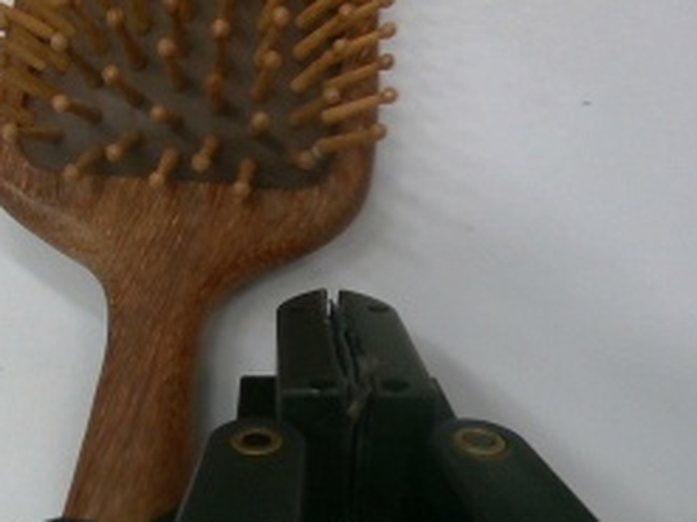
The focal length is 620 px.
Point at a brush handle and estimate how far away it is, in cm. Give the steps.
Pixel: (139, 438)
Endpoints: (94, 403), (190, 424)
Span in pixels = √((190 − 94)² + (424 − 403)²) = 98 px
Real span ≈ 1.7 cm
Depth = focal length × real span / span in pixels = 620 × 1.7 / 98 = 10.8 cm
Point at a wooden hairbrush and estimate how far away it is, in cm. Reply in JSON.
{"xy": [184, 97], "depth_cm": 12.6}
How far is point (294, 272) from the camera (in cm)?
13.4
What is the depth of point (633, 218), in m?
0.141
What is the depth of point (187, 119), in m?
0.124
